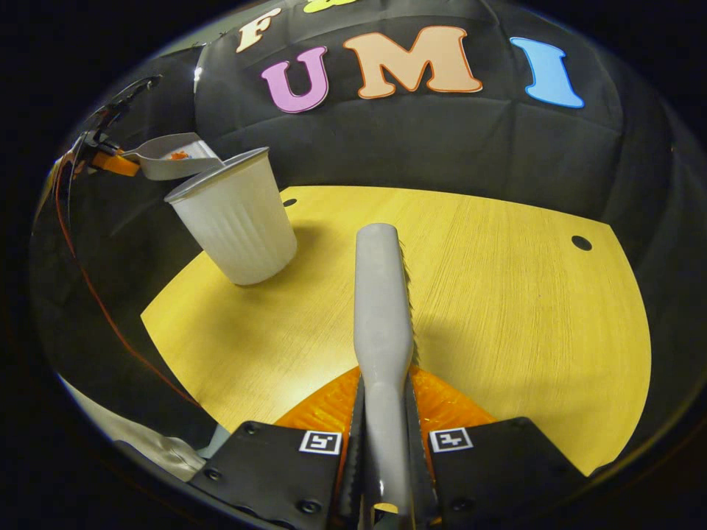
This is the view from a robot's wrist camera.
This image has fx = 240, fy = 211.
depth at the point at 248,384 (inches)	9.9
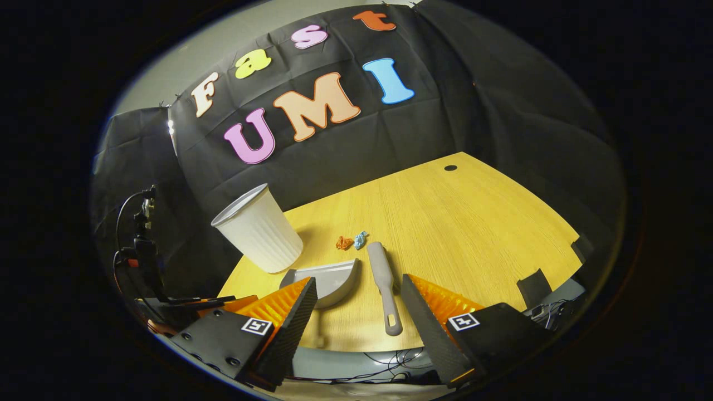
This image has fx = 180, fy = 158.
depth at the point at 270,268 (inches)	17.7
